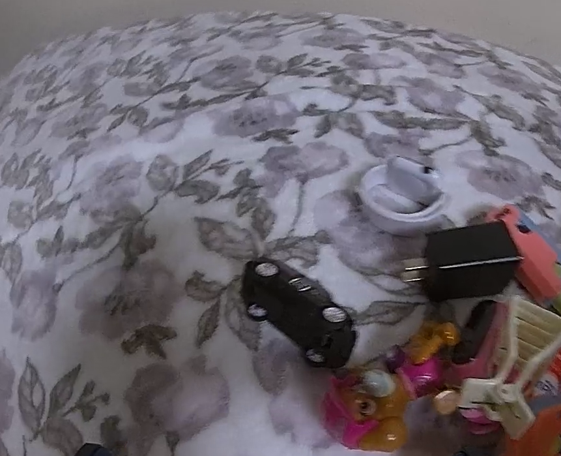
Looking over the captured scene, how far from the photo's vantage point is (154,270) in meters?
0.252

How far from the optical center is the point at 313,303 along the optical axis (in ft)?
0.633

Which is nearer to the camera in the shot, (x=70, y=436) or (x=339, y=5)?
(x=70, y=436)

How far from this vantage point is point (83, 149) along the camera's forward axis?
354mm

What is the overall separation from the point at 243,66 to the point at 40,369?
13.84 inches

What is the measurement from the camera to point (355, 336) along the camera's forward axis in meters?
0.186

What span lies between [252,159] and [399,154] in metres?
0.113

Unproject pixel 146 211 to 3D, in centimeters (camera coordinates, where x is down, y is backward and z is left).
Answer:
(-1.6, -28.7, 9.9)

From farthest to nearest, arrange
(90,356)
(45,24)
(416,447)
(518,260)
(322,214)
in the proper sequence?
(45,24)
(322,214)
(90,356)
(518,260)
(416,447)

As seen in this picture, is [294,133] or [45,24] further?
[45,24]

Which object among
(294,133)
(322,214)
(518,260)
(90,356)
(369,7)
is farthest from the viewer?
(369,7)

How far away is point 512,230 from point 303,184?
0.146 metres

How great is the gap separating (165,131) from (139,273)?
0.145m

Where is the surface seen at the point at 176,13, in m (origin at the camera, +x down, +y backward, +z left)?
(-0.356, -0.566, 0.160)

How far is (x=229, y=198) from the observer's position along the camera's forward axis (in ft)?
0.933

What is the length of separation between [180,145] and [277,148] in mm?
81

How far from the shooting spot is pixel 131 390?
20.0 centimetres

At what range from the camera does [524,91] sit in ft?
1.199

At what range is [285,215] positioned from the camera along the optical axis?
0.270 meters

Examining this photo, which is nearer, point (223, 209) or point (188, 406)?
point (188, 406)

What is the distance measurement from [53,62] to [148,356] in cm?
57.3

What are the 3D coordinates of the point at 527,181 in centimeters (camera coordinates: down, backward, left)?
(-4.9, -27.9, -19.6)

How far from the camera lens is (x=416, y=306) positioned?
0.720ft
